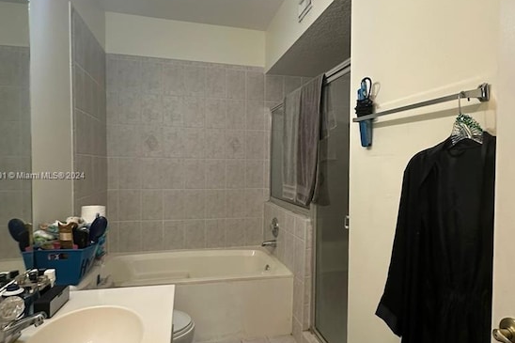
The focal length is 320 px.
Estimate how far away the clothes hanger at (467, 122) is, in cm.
91.7
